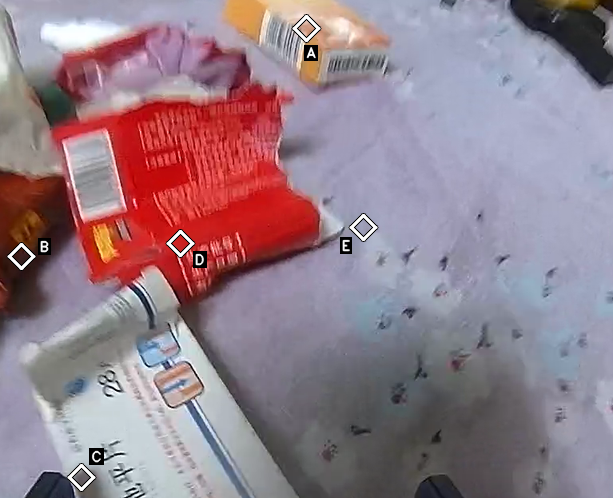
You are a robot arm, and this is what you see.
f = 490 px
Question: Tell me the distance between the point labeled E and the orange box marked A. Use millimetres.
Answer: 123 mm

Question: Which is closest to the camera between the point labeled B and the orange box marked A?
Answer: the point labeled B

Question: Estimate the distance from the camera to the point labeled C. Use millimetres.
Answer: 109 mm

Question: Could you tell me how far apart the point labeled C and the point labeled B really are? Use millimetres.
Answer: 82 mm

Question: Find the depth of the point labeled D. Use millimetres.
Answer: 152 mm

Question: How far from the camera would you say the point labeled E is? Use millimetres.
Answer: 192 mm

